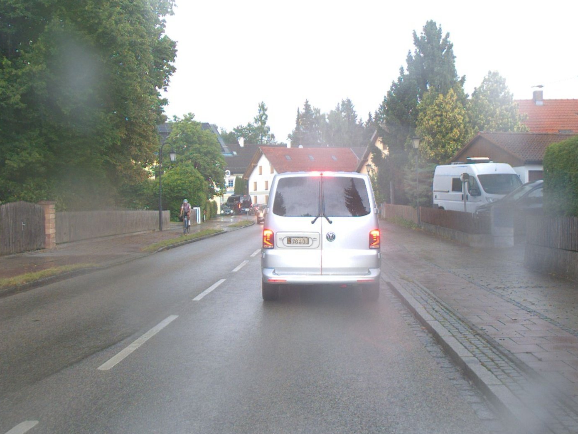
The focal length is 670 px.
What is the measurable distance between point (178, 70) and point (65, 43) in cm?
1526

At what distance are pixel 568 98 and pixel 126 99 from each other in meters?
31.2

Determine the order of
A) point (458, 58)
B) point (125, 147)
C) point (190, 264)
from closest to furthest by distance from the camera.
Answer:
point (190, 264), point (125, 147), point (458, 58)

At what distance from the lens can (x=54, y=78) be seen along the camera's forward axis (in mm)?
20281

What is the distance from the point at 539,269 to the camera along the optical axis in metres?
13.4

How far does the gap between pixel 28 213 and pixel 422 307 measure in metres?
14.3

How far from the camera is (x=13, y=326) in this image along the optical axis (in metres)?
8.49

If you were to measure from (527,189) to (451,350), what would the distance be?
16.2 meters

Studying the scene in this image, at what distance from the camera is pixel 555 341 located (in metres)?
6.72

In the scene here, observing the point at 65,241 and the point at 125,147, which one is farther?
the point at 125,147

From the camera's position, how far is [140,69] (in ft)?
89.7

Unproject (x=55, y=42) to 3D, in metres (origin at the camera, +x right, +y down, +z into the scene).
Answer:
(-6.90, -4.91, 19.96)

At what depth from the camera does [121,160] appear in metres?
27.4

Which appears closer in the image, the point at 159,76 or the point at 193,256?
the point at 193,256

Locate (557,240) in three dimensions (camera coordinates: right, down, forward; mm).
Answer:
(5187, 434, 12809)

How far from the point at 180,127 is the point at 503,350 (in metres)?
54.3

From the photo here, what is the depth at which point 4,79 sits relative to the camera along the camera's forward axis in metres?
19.8

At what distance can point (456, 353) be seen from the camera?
21.9ft

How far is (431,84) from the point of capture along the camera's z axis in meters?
37.7

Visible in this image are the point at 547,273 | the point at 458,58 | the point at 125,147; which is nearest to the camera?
the point at 547,273

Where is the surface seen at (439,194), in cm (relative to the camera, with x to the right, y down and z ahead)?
(650, -91, 2868)

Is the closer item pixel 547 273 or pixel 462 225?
pixel 547 273

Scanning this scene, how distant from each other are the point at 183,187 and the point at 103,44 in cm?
3138
